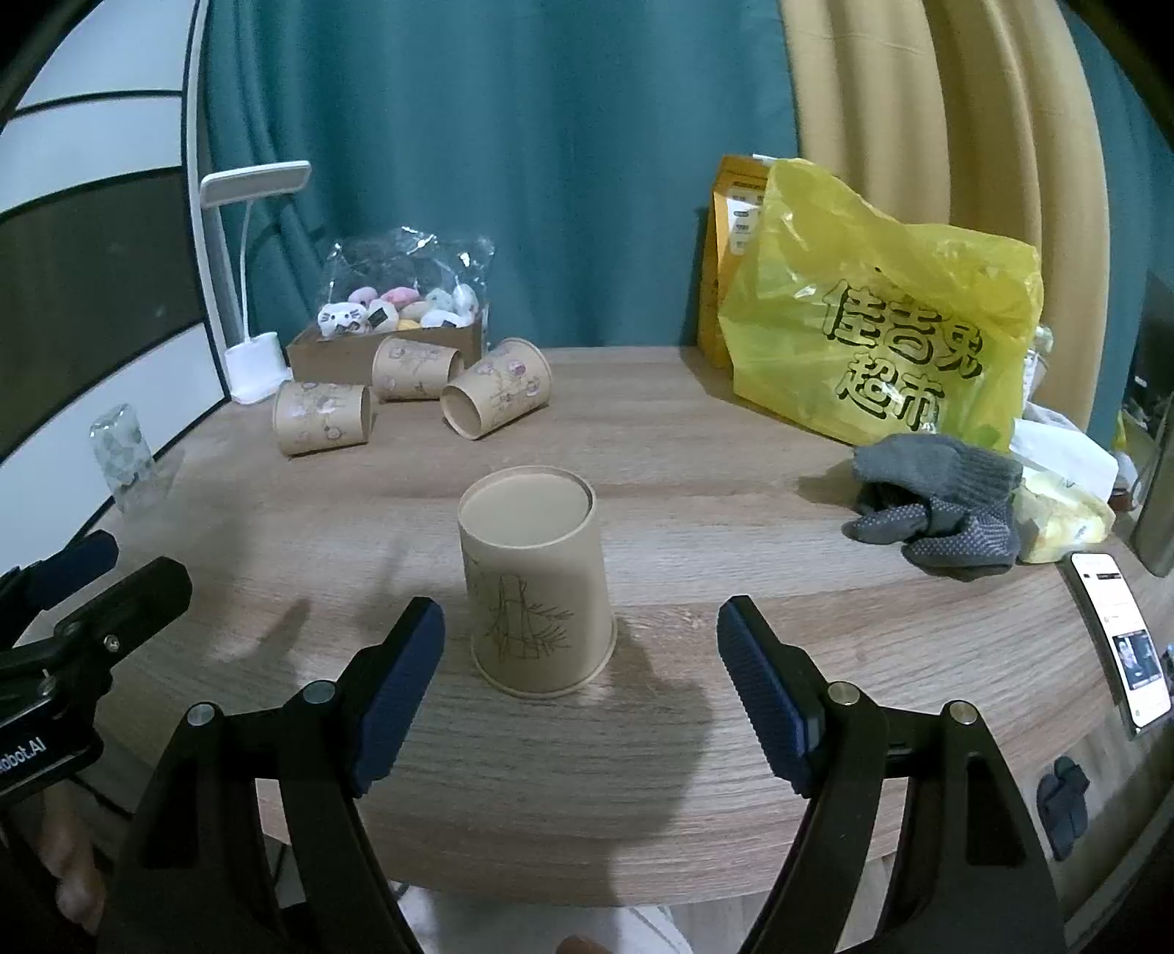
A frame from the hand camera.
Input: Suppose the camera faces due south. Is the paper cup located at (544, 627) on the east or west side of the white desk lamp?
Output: West.
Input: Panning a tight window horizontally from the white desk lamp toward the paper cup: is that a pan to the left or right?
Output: Right.
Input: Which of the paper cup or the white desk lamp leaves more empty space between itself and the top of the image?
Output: The paper cup.
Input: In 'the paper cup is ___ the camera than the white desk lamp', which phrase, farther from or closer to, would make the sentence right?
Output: Closer to.
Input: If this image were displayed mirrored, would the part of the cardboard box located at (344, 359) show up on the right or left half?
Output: Right.
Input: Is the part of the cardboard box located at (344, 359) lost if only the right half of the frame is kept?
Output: Yes.
